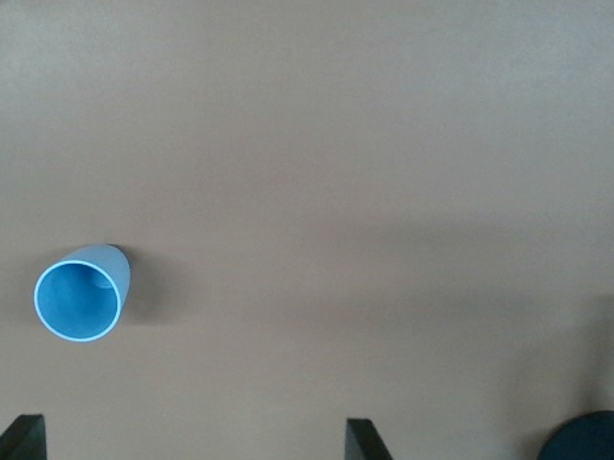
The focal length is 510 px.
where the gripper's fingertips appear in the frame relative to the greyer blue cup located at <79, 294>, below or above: Below.
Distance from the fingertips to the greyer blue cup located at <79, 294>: 40.2 centimetres.
